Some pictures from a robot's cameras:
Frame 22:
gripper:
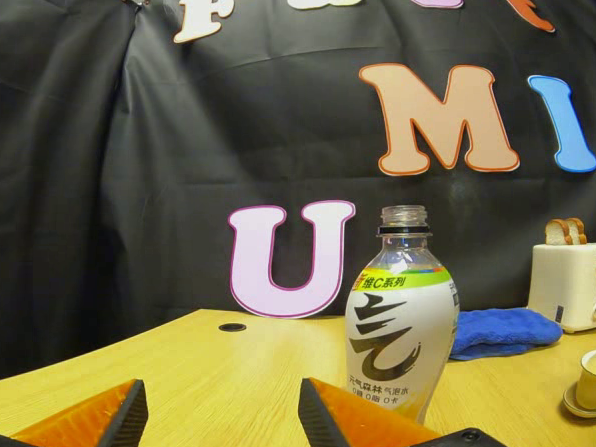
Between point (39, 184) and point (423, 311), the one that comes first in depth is point (423, 311).
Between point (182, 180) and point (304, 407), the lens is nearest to point (304, 407).
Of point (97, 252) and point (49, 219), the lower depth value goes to point (49, 219).
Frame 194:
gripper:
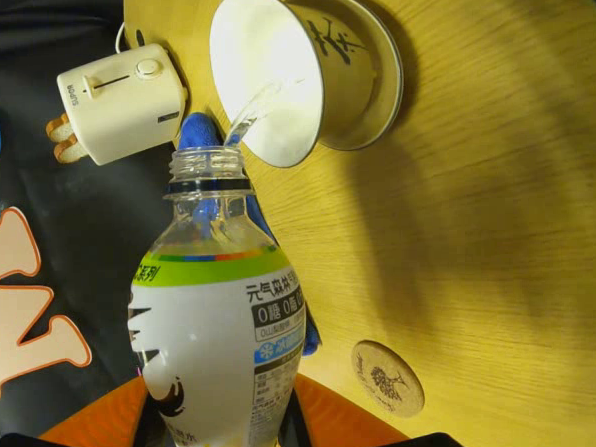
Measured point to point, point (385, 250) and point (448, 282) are six centimetres apart.
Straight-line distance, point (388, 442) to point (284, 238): thirty-two centimetres.
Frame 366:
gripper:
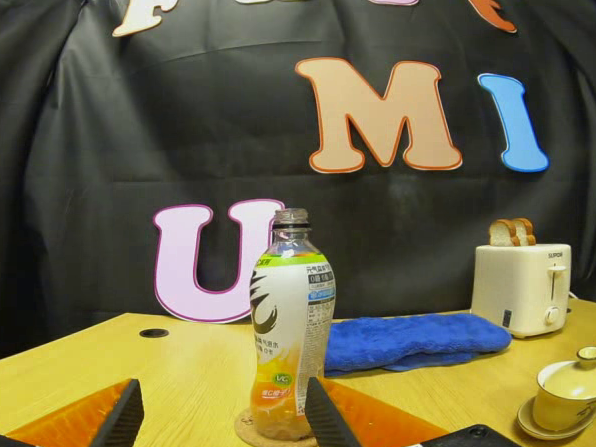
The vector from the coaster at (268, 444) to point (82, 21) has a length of one hundred forty centimetres.
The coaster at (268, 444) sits twenty centimetres from the camera.
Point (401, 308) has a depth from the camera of seventy-three centimetres.
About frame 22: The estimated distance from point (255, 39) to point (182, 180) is fifty-five centimetres.
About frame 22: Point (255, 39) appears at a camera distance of eighty-three centimetres.
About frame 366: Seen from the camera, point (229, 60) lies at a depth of seventy-four centimetres.
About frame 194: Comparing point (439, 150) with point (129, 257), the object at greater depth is point (129, 257).
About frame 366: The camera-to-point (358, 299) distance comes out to seventy-three centimetres.
